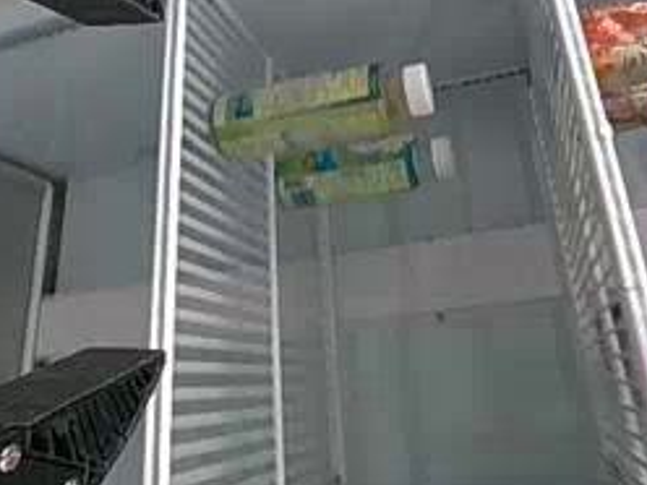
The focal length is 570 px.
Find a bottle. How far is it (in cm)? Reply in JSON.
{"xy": [316, 110], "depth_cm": 44.4}
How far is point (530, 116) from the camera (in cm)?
70.3
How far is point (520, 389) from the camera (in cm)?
62.4
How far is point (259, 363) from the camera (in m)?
0.489
